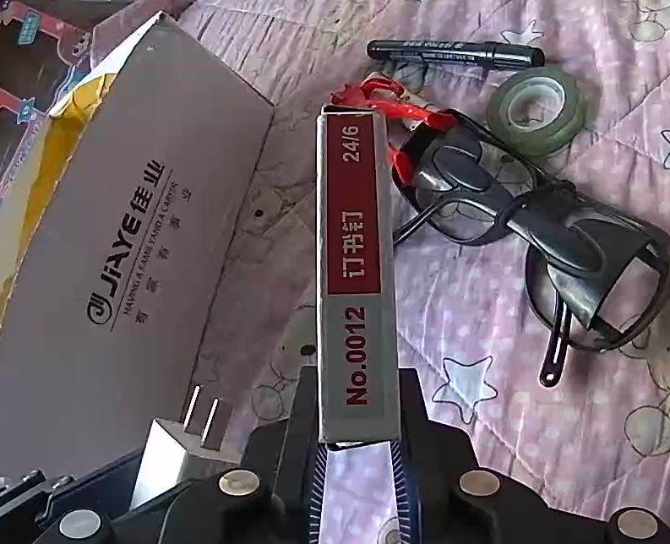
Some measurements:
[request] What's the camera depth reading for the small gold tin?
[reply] I can't answer that: there isn't a small gold tin in the photo.
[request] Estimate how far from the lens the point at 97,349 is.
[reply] 10.4 in
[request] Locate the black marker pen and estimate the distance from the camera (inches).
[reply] 452,52, 10.6 in
